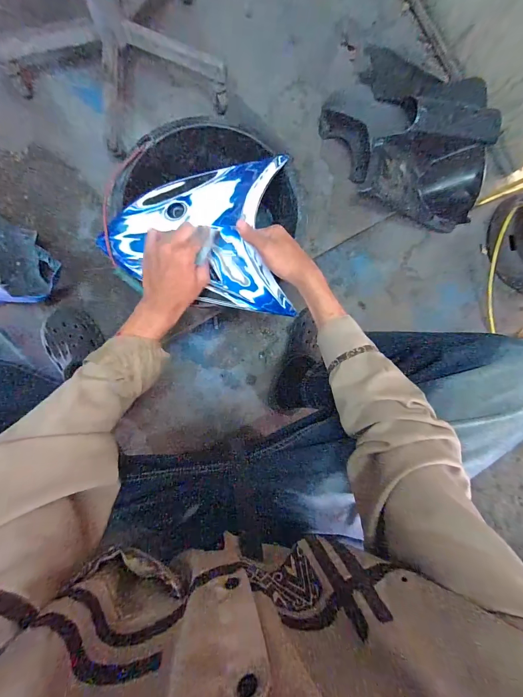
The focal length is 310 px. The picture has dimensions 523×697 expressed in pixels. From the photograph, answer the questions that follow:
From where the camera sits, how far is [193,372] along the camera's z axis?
2.602ft

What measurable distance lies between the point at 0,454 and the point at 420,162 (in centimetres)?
96.4

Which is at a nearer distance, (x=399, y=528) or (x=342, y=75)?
(x=399, y=528)

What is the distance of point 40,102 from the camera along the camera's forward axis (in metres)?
0.767

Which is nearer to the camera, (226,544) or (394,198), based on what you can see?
(226,544)

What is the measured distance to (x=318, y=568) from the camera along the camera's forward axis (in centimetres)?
29.3

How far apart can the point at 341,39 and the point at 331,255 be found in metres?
0.602

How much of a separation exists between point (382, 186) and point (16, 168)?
89.3cm

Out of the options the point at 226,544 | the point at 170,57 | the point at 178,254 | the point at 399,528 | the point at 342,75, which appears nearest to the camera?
the point at 399,528

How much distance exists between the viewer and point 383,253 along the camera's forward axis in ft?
2.786

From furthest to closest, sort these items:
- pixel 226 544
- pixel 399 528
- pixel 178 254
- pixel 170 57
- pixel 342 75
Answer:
pixel 342 75, pixel 170 57, pixel 178 254, pixel 226 544, pixel 399 528

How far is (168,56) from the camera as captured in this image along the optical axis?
0.732 meters

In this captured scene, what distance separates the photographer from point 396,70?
791 millimetres

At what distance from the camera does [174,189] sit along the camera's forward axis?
51.9 cm

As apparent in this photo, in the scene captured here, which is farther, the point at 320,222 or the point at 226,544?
the point at 320,222

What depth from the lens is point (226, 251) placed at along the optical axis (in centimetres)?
48.7

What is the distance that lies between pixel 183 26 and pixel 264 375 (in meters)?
0.924

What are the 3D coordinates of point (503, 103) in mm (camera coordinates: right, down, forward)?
(622, -632, 801)

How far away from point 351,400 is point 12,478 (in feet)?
1.160

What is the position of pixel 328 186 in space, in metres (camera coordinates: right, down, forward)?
(0.176, -0.423, 0.812)

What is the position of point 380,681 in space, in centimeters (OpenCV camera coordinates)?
(7.7, 21.6, 20.2)

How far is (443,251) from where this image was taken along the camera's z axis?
33.80 inches

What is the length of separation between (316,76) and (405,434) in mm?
962
